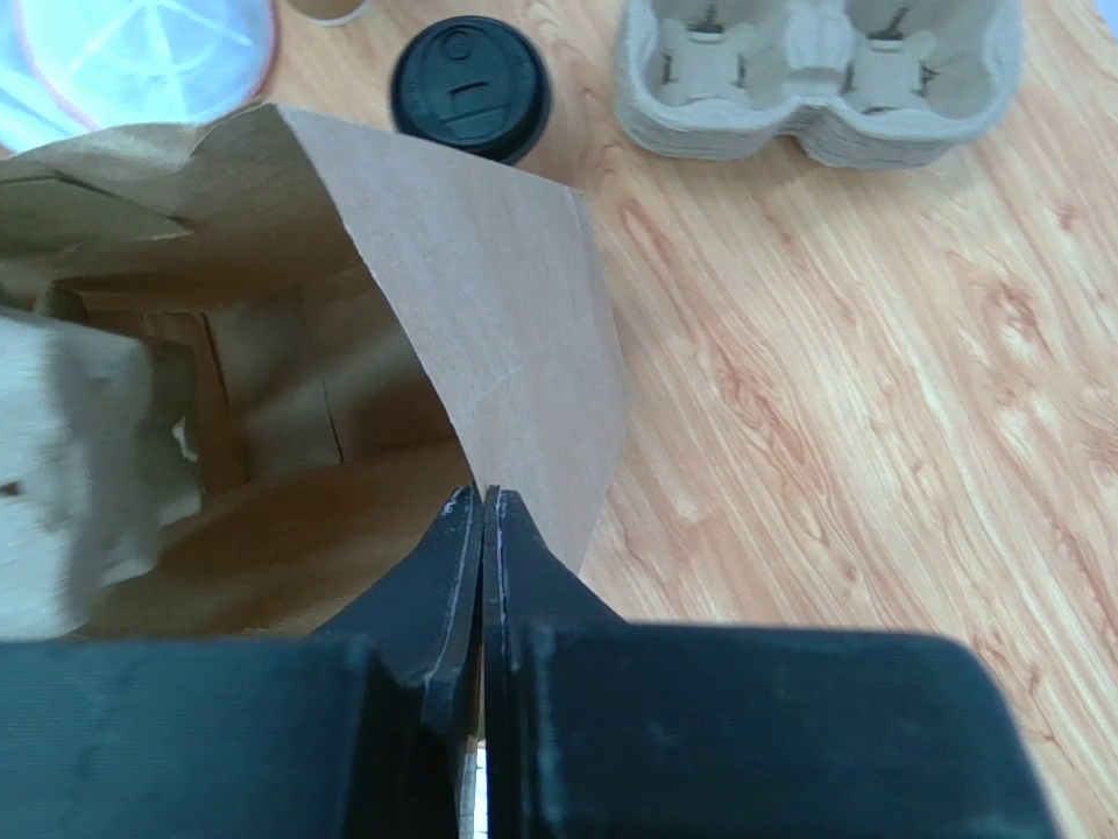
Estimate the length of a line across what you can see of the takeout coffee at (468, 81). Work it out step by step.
True size ≈ 8.7 cm
Opposite edges: (396, 60), (549, 106)
Size in the image = √((549 - 396)² + (106 - 60)²) = 160 px
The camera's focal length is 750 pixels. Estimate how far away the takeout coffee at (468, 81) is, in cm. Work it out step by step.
Depth = focal length × true size / size in the image = 750 × 8.7 / 160 = 40.8 cm
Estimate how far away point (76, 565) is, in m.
0.15
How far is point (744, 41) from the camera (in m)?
0.45
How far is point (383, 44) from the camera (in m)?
0.51
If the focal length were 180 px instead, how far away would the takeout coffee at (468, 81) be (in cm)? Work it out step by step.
Depth = focal length × true size / size in the image = 180 × 8.7 / 160 = 9.8 cm
